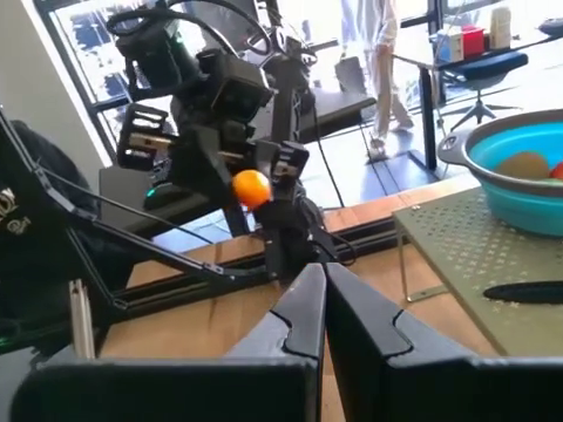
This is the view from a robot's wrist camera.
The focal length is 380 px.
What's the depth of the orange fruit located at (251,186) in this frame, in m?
0.301 m

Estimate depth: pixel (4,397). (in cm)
173.3 cm

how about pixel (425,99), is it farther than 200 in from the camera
no

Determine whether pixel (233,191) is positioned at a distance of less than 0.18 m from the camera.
no

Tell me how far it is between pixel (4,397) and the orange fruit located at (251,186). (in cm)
207.7 cm

